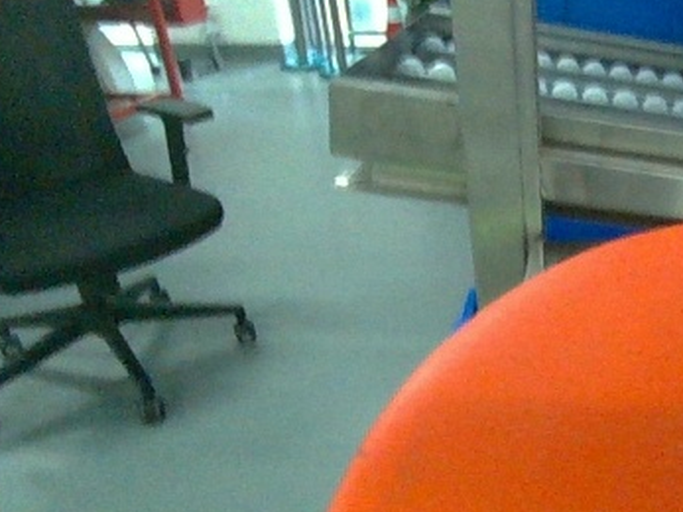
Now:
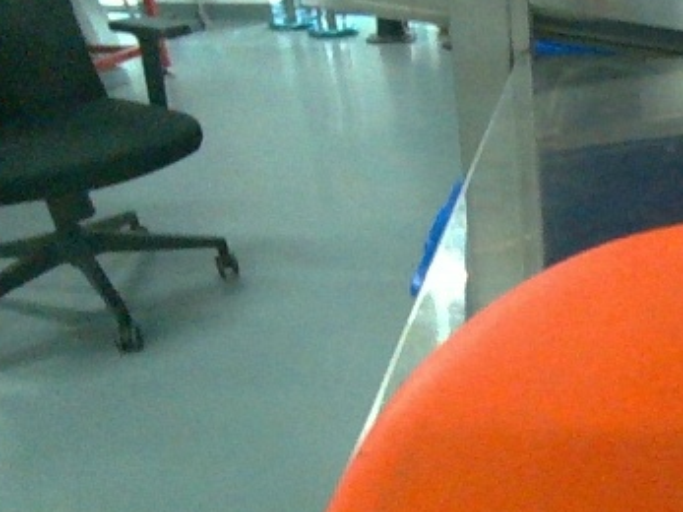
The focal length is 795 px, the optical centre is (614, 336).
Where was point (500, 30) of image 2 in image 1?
[516, 220]
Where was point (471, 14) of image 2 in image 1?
[490, 208]
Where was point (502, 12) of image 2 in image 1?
[518, 206]
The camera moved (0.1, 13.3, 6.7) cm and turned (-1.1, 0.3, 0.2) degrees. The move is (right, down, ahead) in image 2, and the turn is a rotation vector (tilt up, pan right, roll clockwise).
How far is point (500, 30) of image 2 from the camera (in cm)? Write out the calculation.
Same point in image 1: (516, 220)
Lens distortion: small
With the camera's turn undone = (516, 220) rotated by (1.1, -0.3, -0.2) degrees = (511, 205)
Shift in y = 205 - 30 = 175 px
Pixels from centre = 205 - 336 = -131 px
Depth = (focal length * move down - pixels from centre * move ahead) / shift = (795 * 13.3 - (-131) * 6.7) / 175 = (10573.5 - (-877.7)) / 175 = 11451.2 / 175 = 65.4 cm
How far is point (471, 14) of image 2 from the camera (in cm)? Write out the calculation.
Same point in image 1: (490, 208)
Lens distortion: small
With the camera's turn undone = (490, 208) rotated by (1.1, -0.3, -0.2) degrees = (485, 193)
Shift in y = 193 - 14 = 179 px
Pixels from centre = 193 - 336 = -143 px
Depth = (focal length * move down - pixels from centre * move ahead) / shift = (795 * 13.3 - (-143) * 6.7) / 179 = (10573.5 - (-958.1)) / 179 = 11531.6 / 179 = 64.4 cm
